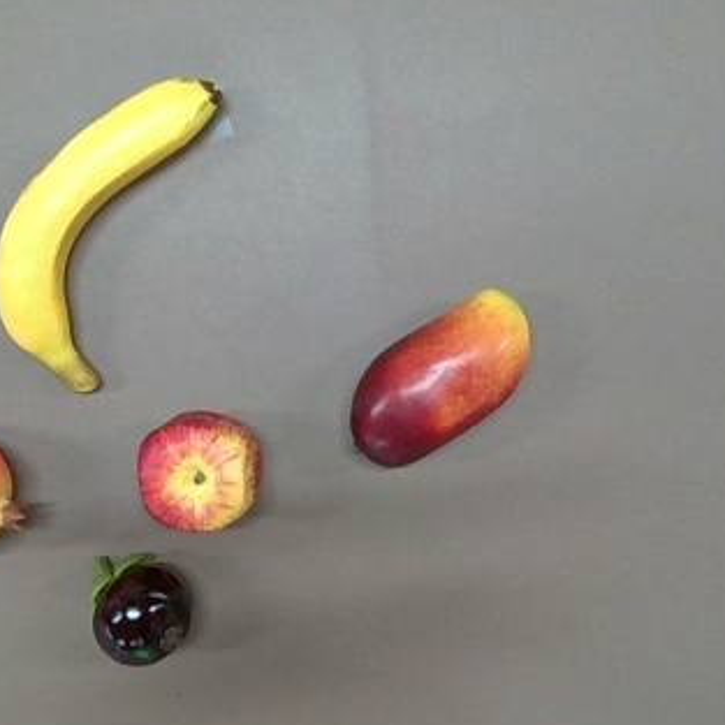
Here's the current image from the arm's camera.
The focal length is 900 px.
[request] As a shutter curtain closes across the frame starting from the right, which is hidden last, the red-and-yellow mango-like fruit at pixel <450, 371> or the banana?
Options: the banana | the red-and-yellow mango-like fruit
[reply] the banana
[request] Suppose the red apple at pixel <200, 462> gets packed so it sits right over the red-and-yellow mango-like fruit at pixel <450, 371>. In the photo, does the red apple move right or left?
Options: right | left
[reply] right
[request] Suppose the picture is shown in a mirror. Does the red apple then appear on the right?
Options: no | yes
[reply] yes
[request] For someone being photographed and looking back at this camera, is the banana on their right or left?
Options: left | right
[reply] right
